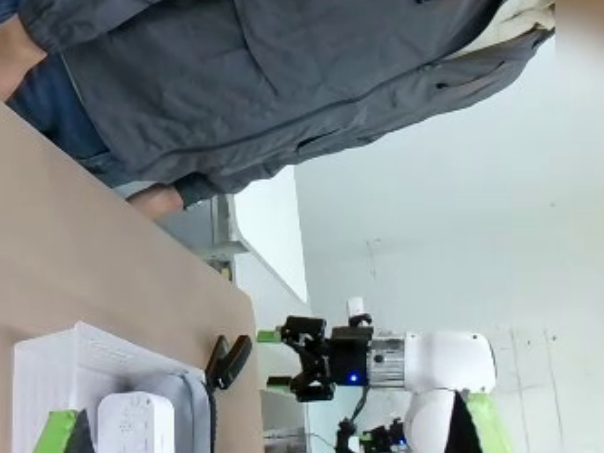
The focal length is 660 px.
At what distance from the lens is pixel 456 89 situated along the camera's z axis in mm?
820

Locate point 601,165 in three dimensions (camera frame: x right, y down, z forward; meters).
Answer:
(1.591, -0.312, 3.232)

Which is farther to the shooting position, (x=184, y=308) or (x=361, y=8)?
(x=184, y=308)

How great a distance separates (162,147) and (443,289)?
2.98 m

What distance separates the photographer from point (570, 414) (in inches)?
122.82

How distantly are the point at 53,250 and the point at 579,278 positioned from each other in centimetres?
327.7

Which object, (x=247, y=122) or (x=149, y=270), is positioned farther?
(x=149, y=270)

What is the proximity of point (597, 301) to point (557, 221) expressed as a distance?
0.51m

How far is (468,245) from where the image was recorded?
3.64 meters

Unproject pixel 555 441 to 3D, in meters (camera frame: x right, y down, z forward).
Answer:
(1.323, 1.089, 3.091)

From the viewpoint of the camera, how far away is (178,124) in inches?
30.01

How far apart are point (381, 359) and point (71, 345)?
52.6 cm

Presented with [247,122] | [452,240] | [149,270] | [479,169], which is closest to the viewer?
[247,122]

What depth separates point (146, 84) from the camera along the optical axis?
0.72 meters

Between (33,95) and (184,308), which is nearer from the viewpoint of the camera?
(33,95)

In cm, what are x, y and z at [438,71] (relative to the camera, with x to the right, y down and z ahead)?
(16.8, -18.7, 77.6)

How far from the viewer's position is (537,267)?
3.48m

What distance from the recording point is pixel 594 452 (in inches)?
118.69

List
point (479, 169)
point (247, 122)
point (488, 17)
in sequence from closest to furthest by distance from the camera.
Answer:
1. point (488, 17)
2. point (247, 122)
3. point (479, 169)

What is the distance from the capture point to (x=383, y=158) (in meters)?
3.30

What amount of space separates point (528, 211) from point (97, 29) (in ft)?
10.95

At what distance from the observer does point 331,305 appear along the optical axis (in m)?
3.74

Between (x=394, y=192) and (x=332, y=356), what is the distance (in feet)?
8.64
